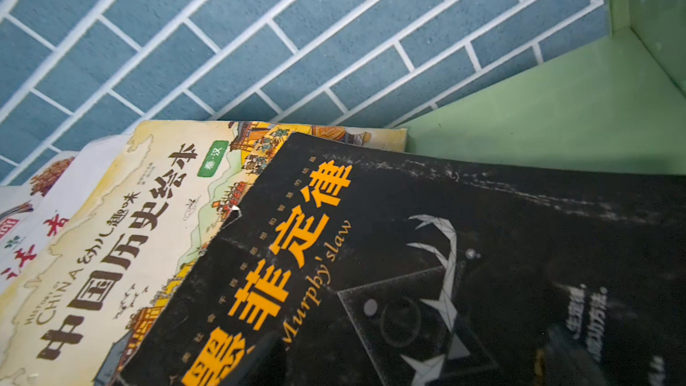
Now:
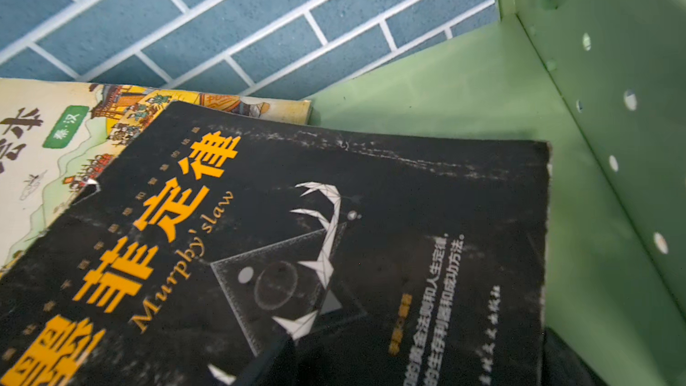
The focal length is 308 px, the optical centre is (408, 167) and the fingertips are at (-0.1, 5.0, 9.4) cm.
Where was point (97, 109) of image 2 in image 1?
[234, 143]
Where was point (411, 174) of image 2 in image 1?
[533, 211]
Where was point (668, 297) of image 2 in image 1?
out of view
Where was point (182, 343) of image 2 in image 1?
[319, 369]
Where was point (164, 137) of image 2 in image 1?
[287, 166]
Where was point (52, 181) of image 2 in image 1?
[204, 205]
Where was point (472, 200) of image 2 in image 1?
[613, 246]
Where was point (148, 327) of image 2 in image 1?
[289, 349]
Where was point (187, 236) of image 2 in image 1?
[314, 263]
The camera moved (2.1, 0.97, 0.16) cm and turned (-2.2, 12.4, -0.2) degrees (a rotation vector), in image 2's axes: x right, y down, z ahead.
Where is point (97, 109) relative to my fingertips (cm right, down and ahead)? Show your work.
In image 1: (234, 143)
Lens distortion: small
Without the rotation = (234, 143) rotated by (2.2, -12.4, 0.2) degrees = (131, 125)
Shift in x = 131 − 97 = 34 px
Pixels from centre = 131 − 408 = -277 px
Depth = (focal length × move right − pixels from centre × move ahead) ÷ shift = (308 × 2.1 − (-277) × 0.16) ÷ 34 = (646.8 − (-44.32)) ÷ 34 = 691.12 ÷ 34 = 20.3 cm
Right of the camera ≈ -20.6 cm
Down from the camera ≈ -3.6 cm
From the fingertips = (right, down, depth) − fingertips = (-20.6, -3.6, 20.3) − (-0.1, 5.0, 9.4) = (-20.5, -8.6, 10.9) cm
Between the fingers? no
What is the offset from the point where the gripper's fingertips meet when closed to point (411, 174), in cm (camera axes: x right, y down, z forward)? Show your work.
In image 1: (533, 211)
Lens distortion: small
Without the rotation = (533, 211) rotated by (2.2, -12.4, 0.2) degrees = (460, 197)
Shift in x = 460 − 411 = 49 px
Pixels from centre = 460 − 408 = 52 px
Depth = (focal length × move right − pixels from centre × move ahead) ÷ shift = (308 × 2.1 − 52 × 0.16) ÷ 49 = (646.8 − 8.32) ÷ 49 = 638.48 ÷ 49 = 13.0 cm
Right of the camera = (x − centre x) × depth ÷ focal length = (411 − 408) × 13.0 ÷ 308 = 0.1 cm
Down from the camera = (y − centre y) × depth ÷ focal length = (174 − 167) × 13.0 ÷ 308 = 0.3 cm
From the fingertips = (right, down, depth) − fingertips = (0.1, 0.3, 13.0) − (-0.1, 5.0, 9.4) = (0.2, -4.7, 3.6) cm
Between the fingers? no
